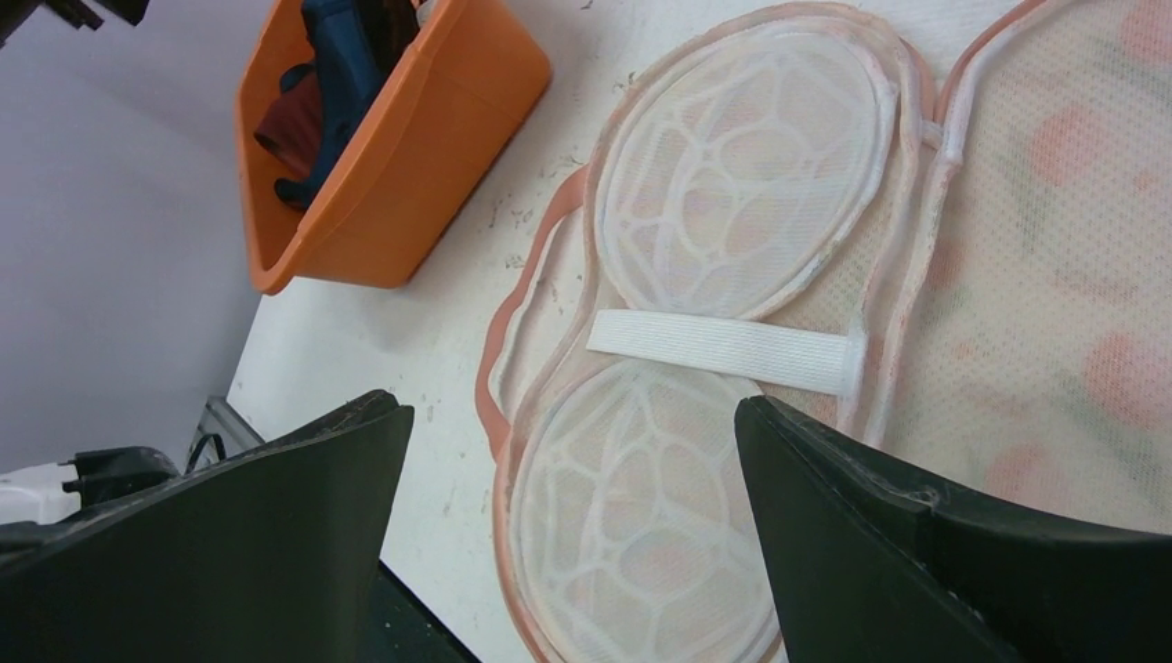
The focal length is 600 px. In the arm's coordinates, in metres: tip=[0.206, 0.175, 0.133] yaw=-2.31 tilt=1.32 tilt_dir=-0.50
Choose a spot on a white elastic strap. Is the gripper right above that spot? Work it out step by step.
White elastic strap: at (791, 358)
Spot straight below the gripper: (797, 459)
Error right in the image ≈ 0.011 m
Error up in the image ≈ 0.036 m
Image right, in the arm's axes = (cos(yaw), sin(yaw)) = (cos(-2.31), sin(-2.31)) = (-0.674, -0.739)
Image up, in the arm's axes = (-sin(yaw), cos(yaw)) = (0.739, -0.674)
Move = error right × image right + error up × image up = 0.011 × (-0.674, -0.739) + 0.036 × (0.739, -0.674) = (0.019, -0.032) m
New position = tip + move = (0.206, 0.175) + (0.019, -0.032) = (0.225, 0.143) m
Distance to move = √(0.019² + (-0.032)²) = 0.037 m
Lined up (within 0.02 m)? 0.037 ≥ 0.02, so no
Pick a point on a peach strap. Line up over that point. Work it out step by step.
Peach strap: at (567, 196)
Spot straight below the gripper: (797, 459)
Error right in the image ≈ -0.120 m
Error up in the image ≈ 0.171 m
Image right, in the arm's axes = (cos(yaw), sin(yaw)) = (cos(-2.31), sin(-2.31)) = (-0.674, -0.739)
Image up, in the arm's axes = (-sin(yaw), cos(yaw)) = (0.739, -0.674)
Move = error right × image right + error up × image up = -0.120 × (-0.674, -0.739) + 0.171 × (0.739, -0.674) = (0.207, -0.027) m
New position = tip + move = (0.206, 0.175) + (0.207, -0.027) = (0.413, 0.148) m
Distance to move = √(0.207² + (-0.027)²) = 0.209 m
Lined up to begin with (within 0.02 m)? 0.209 ≥ 0.02, so no
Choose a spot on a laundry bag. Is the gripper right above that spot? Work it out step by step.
Laundry bag: at (876, 249)
Spot straight below the gripper: (797, 459)
Error right in the image ≈ 0.049 m
Error up in the image ≈ 0.071 m
Image right, in the arm's axes = (cos(yaw), sin(yaw)) = (cos(-2.31), sin(-2.31)) = (-0.674, -0.739)
Image up, in the arm's axes = (-sin(yaw), cos(yaw)) = (0.739, -0.674)
Move = error right × image right + error up × image up = 0.049 × (-0.674, -0.739) + 0.071 × (0.739, -0.674) = (0.019, -0.084) m
New position = tip + move = (0.206, 0.175) + (0.019, -0.084) = (0.225, 0.091) m
Distance to move = √(0.019² + (-0.084)²) = 0.086 m
Lined up (within 0.02 m)? 0.086 ≥ 0.02, so no
